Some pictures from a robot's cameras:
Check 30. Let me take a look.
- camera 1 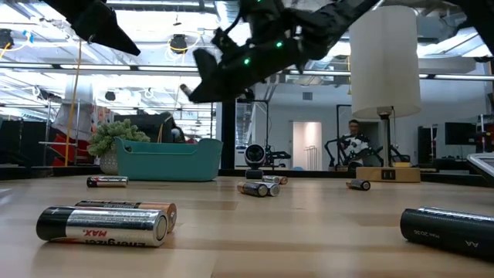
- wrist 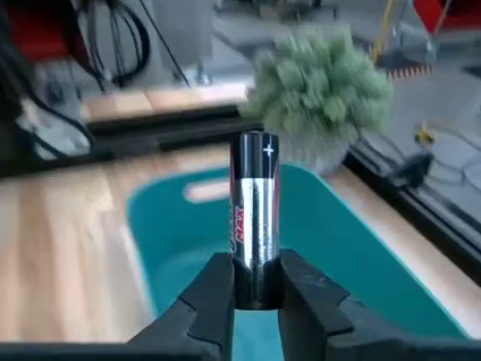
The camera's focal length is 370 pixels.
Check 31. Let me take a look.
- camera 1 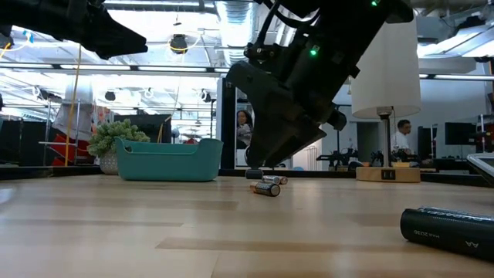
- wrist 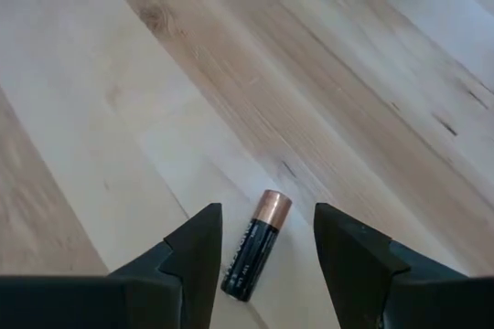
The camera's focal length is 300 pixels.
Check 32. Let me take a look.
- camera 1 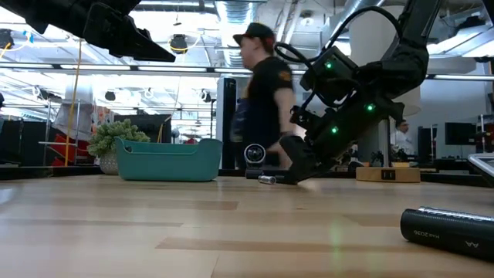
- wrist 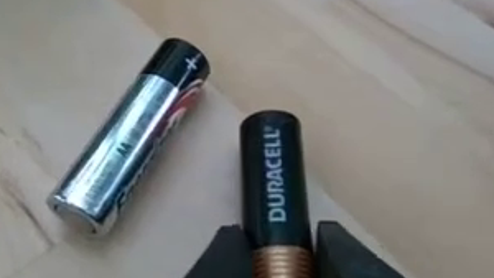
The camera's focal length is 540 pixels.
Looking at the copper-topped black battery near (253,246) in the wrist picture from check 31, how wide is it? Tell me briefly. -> I'd put it at 1.4cm.
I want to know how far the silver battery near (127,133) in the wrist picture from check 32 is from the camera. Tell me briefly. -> 11.4cm from the camera.
